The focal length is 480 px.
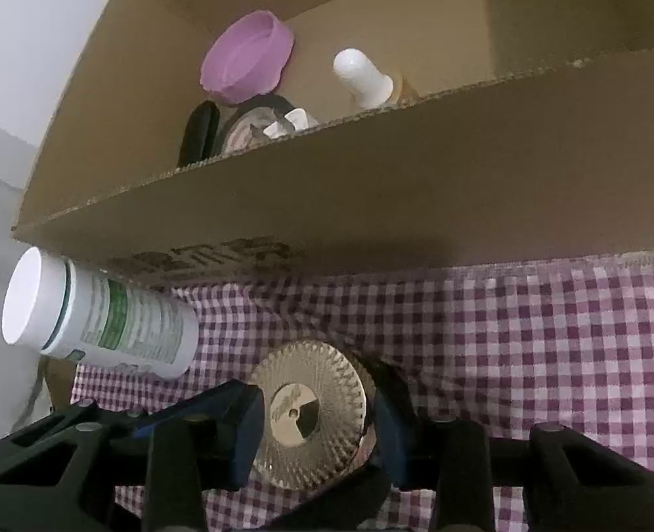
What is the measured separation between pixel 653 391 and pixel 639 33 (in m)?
0.14

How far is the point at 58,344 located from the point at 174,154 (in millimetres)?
170

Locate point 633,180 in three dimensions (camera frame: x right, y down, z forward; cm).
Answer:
(8.0, -2.3, 10.8)

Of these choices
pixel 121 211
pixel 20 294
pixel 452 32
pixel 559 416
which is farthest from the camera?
pixel 452 32

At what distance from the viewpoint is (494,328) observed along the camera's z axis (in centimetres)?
17.8

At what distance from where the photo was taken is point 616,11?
7.15 inches

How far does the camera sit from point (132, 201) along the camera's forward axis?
165mm

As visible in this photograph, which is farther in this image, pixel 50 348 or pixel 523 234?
pixel 50 348

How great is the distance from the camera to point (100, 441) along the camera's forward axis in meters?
0.08

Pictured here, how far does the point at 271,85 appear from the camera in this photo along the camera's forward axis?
29.9cm

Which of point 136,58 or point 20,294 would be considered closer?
point 20,294

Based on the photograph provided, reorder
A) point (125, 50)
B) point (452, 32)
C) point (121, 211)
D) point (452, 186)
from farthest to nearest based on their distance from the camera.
point (125, 50), point (452, 32), point (121, 211), point (452, 186)

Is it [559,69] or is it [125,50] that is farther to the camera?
[125,50]

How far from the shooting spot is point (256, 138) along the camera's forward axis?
295 millimetres

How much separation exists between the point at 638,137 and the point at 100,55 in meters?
0.30

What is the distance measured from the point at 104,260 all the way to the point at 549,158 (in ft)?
0.73

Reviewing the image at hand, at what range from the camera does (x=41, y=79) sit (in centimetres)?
73.5

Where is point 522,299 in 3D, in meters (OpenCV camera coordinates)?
(0.074, 0.012, 0.175)

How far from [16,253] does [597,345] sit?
3.910ft

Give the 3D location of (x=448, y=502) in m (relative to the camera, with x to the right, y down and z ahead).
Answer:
(0.018, 0.034, 0.064)

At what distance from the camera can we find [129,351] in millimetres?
235

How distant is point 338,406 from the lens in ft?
0.43

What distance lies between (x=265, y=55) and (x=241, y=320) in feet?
0.54
